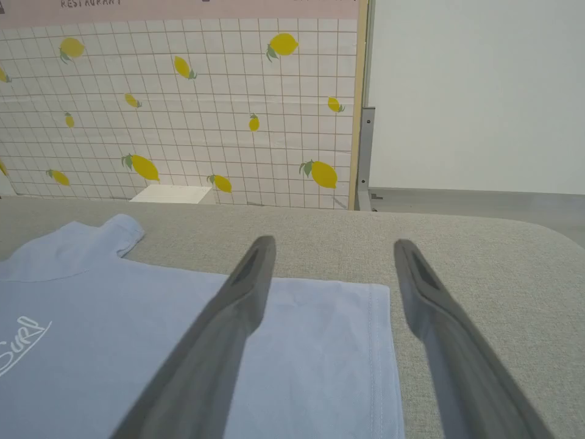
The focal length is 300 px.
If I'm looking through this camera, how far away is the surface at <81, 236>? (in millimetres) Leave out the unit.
399
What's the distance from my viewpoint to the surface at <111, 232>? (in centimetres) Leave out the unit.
39.7
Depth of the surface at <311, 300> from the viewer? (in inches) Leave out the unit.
11.1
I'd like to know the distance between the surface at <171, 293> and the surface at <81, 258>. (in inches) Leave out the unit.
5.4
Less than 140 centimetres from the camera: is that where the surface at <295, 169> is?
Yep.
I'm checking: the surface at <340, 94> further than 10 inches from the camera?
Yep.
